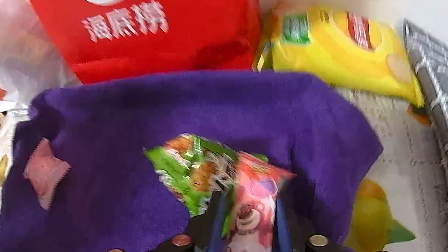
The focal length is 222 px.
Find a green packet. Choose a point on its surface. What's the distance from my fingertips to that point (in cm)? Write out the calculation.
Where the fingertips would meet: pixel (252, 203), depth ≈ 12.9 cm
Green packet: pixel (191, 168), depth ≈ 12.0 cm
Forward = object depth − fingertip depth = 12.0 − 12.9 = -0.9 cm
Right of the fingertips ≈ -3.3 cm
Down from the fingertips ≈ -2.2 cm
Distance = √(forward² + right² + down²) = √((-0.9)² + (-3.3)² + (-2.2)²) = 4.1 cm
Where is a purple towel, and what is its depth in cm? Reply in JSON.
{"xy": [137, 114], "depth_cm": 19.9}
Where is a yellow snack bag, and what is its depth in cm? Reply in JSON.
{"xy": [339, 49], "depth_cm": 18.6}
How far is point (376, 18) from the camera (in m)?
0.231
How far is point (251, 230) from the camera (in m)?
0.096
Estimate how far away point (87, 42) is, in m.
0.163
